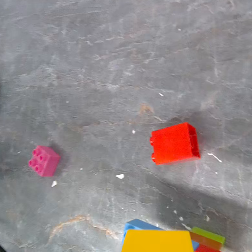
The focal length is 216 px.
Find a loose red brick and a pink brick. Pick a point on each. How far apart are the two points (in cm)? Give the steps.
Loose red brick: at (175, 143), depth ≈ 20.5 cm
Pink brick: at (44, 161), depth ≈ 30.0 cm
Gap across the image ≈ 17.4 cm
Depth gap = 30.0 - 20.5 = 9.5 cm
Total distance = √(gap across the image² + depth gap²) = √(17.4² + 9.5²) = 19.8 cm
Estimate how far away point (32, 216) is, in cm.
33.1
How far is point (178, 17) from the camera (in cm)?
25.0
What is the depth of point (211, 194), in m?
0.218
